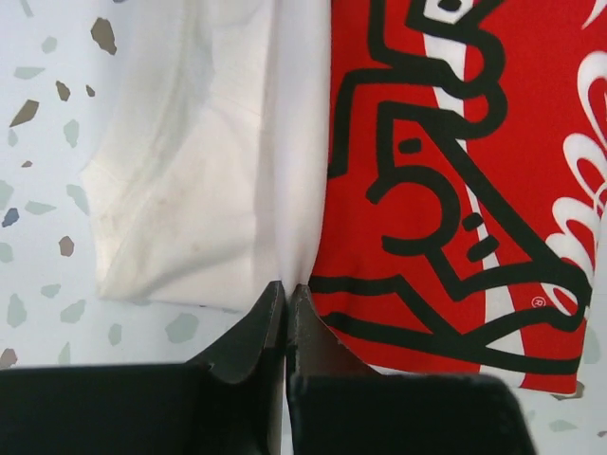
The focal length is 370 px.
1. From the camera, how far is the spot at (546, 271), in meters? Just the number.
0.171
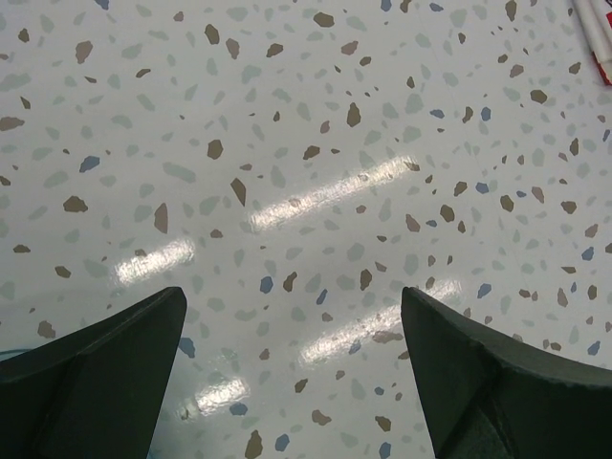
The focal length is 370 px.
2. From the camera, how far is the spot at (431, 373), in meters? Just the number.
0.112
